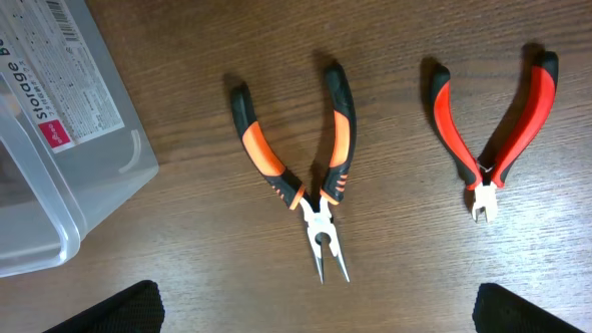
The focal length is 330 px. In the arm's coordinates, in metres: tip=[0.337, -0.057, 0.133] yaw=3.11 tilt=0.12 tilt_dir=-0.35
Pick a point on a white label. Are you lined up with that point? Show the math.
White label: pixel (41, 26)
Spot straight below the gripper: (340, 159)
Gap right in the image ≈ -0.160 m
Gap up in the image ≈ 0.077 m
Image right, in the arm's axes = (cos(yaw), sin(yaw)) = (cos(3.11), sin(3.11)) = (-1.000, 0.032)
Image up, in the arm's axes = (-sin(yaw), cos(yaw)) = (-0.032, -1.000)
Move = gap right × image right + gap up × image up = -0.160 × (-1.000, 0.032) + 0.077 × (-0.032, -1.000) = (0.158, -0.082) m
New position = tip + move = (0.337, -0.057) + (0.158, -0.082) = (0.495, -0.139) m
Distance to move = √(0.158² + (-0.082)²) = 0.178 m
Lined up (within 0.02 m)? 0.178 ≥ 0.02, so no
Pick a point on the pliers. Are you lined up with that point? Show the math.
Pliers: pixel (287, 186)
Spot straight below the gripper: (340, 159)
Gap right in the image ≈ -0.035 m
Gap up in the image ≈ -0.022 m
Image right, in the arm's axes = (cos(yaw), sin(yaw)) = (cos(3.11), sin(3.11)) = (-1.000, 0.032)
Image up, in the arm's axes = (-sin(yaw), cos(yaw)) = (-0.032, -1.000)
Move = gap right × image right + gap up × image up = -0.035 × (-1.000, 0.032) + (-0.022) × (-0.032, -1.000) = (0.036, 0.021) m
New position = tip + move = (0.337, -0.057) + (0.036, 0.021) = (0.373, -0.036) m
Distance to move = √(0.036² + 0.021²) = 0.042 m
Lined up (within 0.02 m)? 0.042 ≥ 0.02, so no
